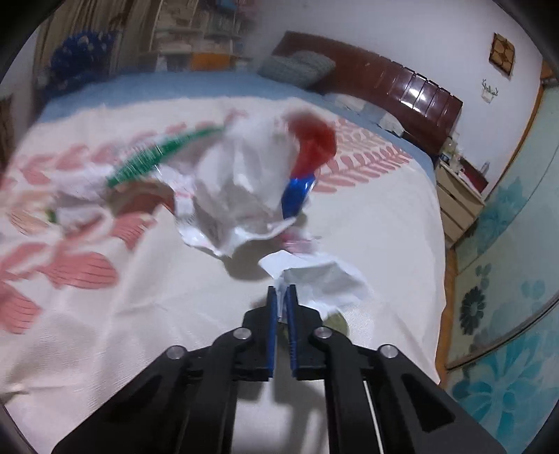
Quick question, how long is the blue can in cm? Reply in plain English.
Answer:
That's around 3.4 cm.
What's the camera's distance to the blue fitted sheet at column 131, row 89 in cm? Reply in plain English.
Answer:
Roughly 57.8 cm from the viewpoint.
